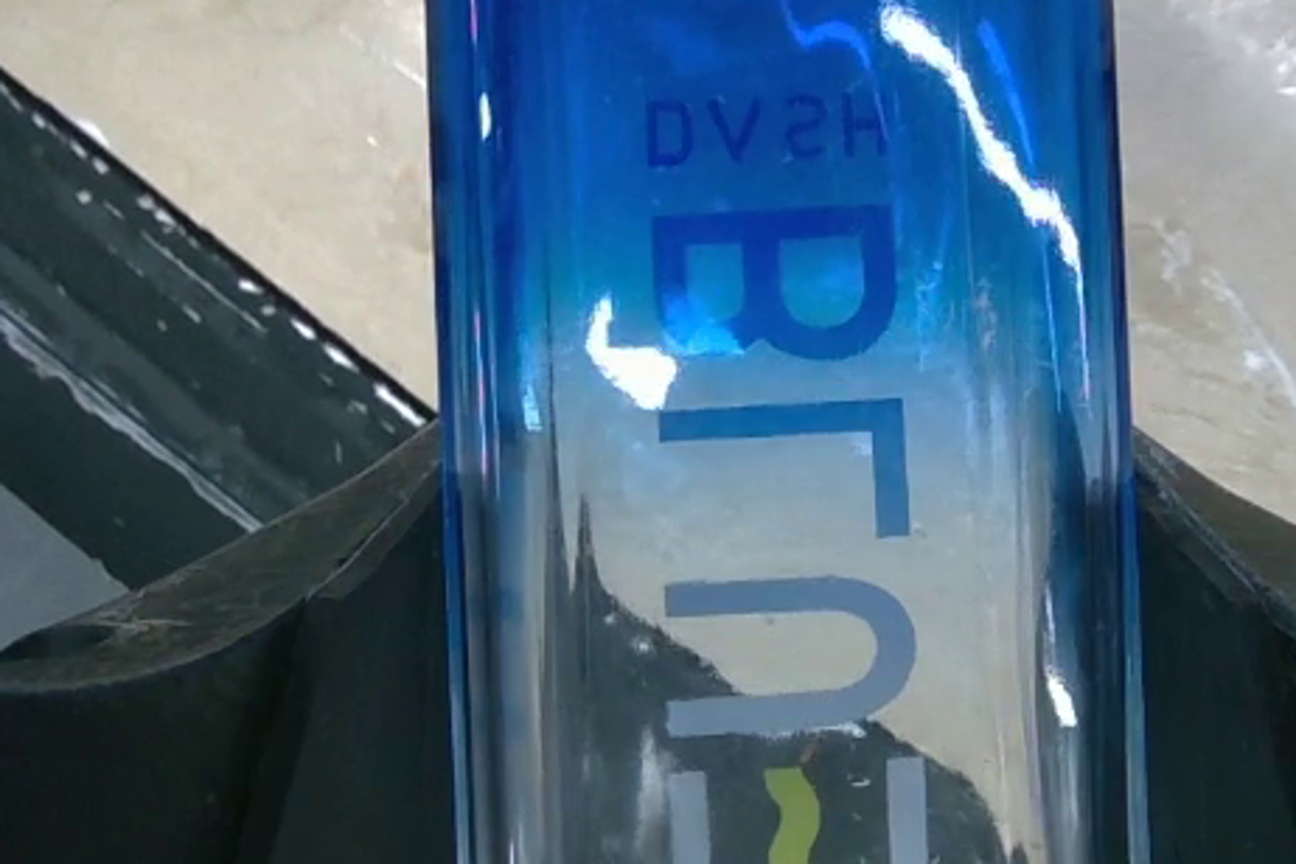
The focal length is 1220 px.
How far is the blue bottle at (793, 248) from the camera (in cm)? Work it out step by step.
Real size ≈ 5.9 cm
Endpoints: (442, 260), (1118, 238)
Apparent size = √((1118 - 442)² + (260 - 238)²) = 676 px
Depth = focal length · real size / apparent size = 1220 · 5.9 / 676 = 10.6 cm
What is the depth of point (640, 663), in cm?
10.4
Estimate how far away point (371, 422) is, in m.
0.366
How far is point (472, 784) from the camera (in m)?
0.105
